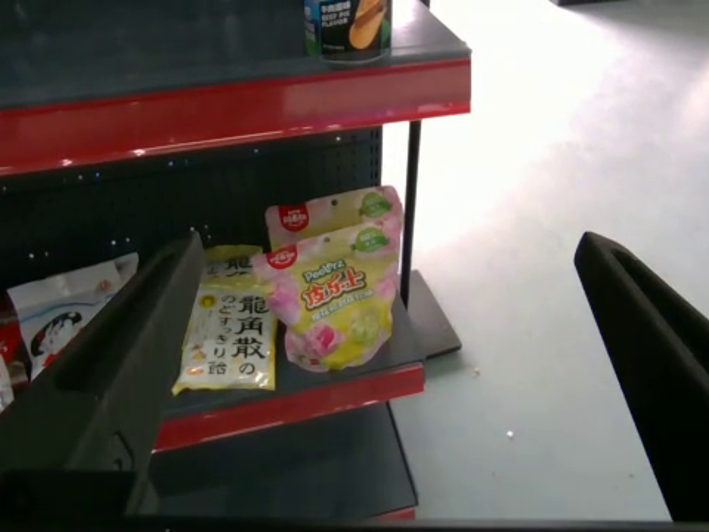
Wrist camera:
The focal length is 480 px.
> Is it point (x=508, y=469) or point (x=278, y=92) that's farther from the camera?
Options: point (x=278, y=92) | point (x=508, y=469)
point (x=508, y=469)
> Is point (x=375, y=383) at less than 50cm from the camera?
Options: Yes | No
No
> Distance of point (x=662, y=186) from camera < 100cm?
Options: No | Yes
No
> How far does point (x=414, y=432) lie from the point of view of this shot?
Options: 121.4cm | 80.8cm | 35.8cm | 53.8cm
121.4cm
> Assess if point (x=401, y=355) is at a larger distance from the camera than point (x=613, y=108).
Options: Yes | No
No
